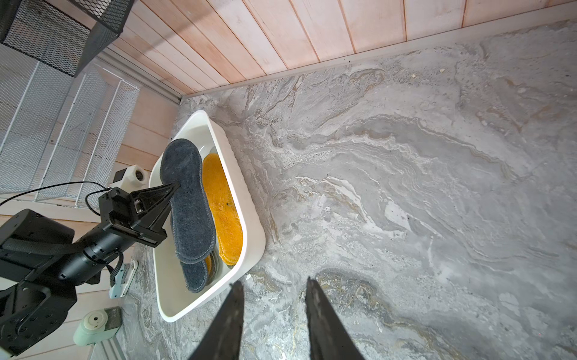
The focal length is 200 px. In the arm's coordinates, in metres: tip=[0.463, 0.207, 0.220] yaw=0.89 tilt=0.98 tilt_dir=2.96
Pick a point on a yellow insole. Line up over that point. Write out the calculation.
Yellow insole: pixel (227, 223)
Where the gripper would land: (372, 270)
Offset right in the picture ~ -0.230 m
Offset up in the picture ~ 0.067 m
Picture right, in the arm's axes = (cos(yaw), sin(yaw)) = (cos(0.89), sin(0.89)) = (0.629, 0.777)
Picture up, in the arm's axes = (-sin(yaw), cos(yaw)) = (-0.777, 0.629)
Move = offset right * picture right + offset up * picture up = -0.230 * (0.629, 0.777) + 0.067 * (-0.777, 0.629) = (-0.197, -0.137) m
New position = tip + move = (0.463, 0.207) + (-0.197, -0.137) = (0.266, 0.070) m
Length of the move = sqrt((-0.197)**2 + (-0.137)**2) = 0.240 m
Lined up to begin with (within 0.02 m)? 0.240 >= 0.02, so no
